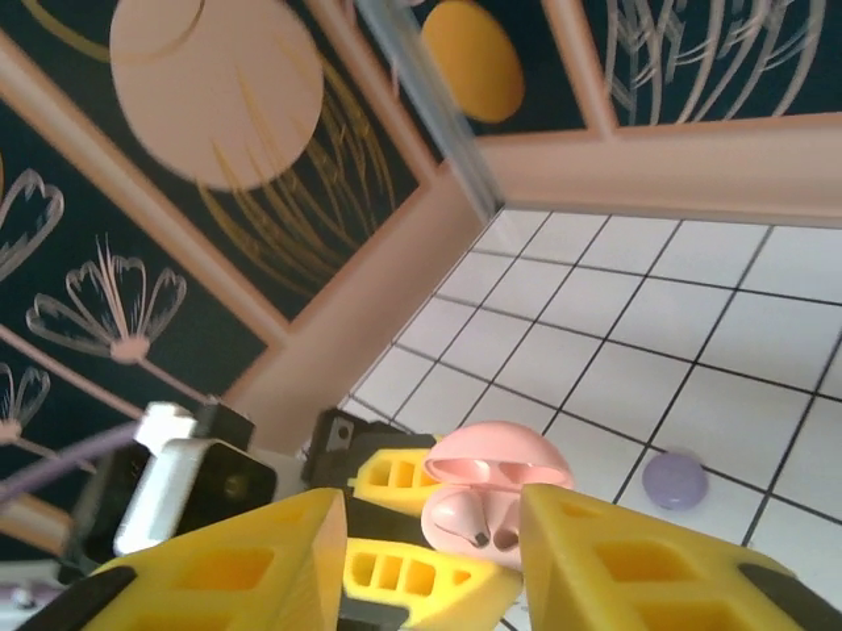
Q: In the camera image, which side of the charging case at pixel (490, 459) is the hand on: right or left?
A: Left
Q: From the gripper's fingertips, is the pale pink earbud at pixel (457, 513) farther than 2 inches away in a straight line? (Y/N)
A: Y
